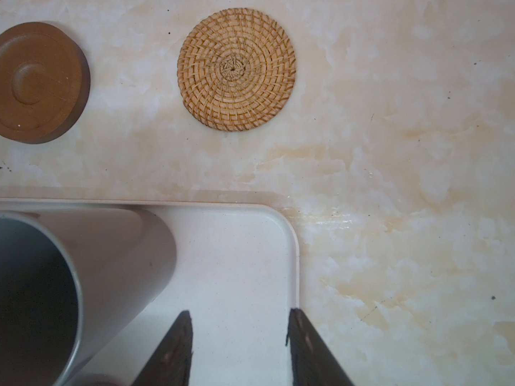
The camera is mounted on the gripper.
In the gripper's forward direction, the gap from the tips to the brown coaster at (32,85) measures 18.8 cm.
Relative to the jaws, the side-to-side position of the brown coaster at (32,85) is 19.6 cm to the left.
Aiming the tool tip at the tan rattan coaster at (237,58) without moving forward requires 0.1 cm to the right and 8.7 cm up.
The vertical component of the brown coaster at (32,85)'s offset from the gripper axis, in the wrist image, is 6.5 cm up.
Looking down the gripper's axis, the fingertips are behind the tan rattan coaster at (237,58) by 18.1 cm.
